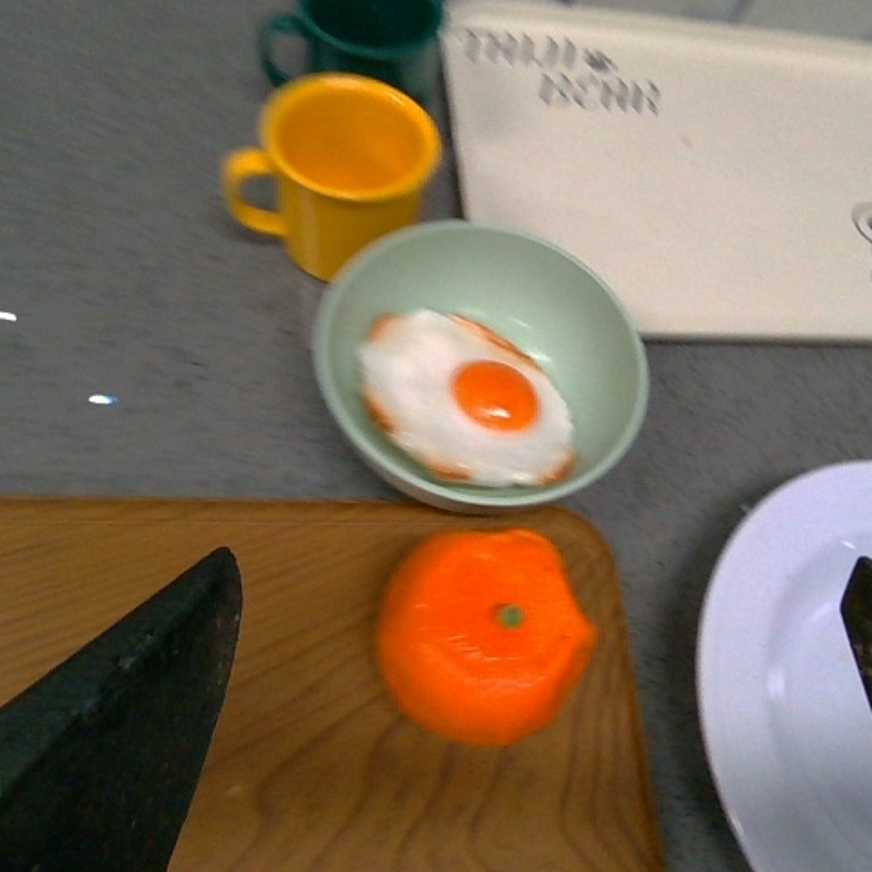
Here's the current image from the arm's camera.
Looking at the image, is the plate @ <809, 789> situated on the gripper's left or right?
right
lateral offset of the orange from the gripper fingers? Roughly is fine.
left: 6 millimeters
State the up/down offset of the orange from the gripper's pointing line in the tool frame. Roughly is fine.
down: 97 millimeters
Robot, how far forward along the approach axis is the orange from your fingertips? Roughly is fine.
about 86 millimeters
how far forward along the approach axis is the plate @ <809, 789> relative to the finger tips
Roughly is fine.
about 95 millimeters
